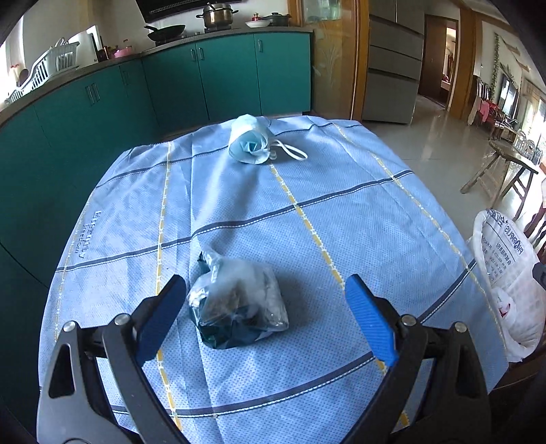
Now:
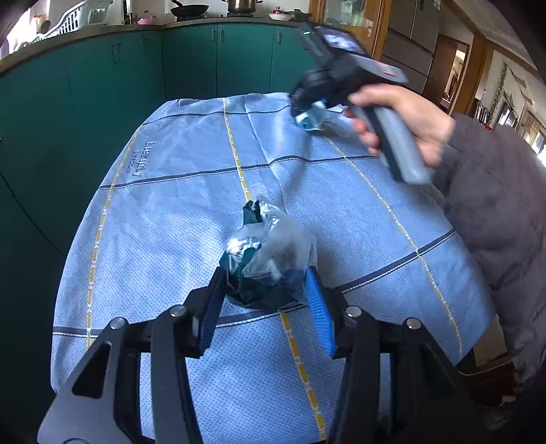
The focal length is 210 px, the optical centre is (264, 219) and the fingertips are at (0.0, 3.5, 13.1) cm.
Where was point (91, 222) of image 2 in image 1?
[52, 305]
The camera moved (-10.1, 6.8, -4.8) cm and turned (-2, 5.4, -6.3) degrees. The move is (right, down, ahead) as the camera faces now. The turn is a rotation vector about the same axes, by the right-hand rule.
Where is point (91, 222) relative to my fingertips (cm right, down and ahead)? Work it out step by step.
In image 1: (52, 305)
Lens distortion: too large to triangulate
Depth ≈ 16.3 cm
Right of the camera ≈ -17.9 cm
Down from the camera ≈ 0.3 cm
From the fingertips = (right, down, depth) - fingertips = (-17.9, 0.3, 16.3) - (0.0, 3.5, 13.1) = (-17.9, -3.2, 3.2) cm
Would the fingertips close on that exact spot? no
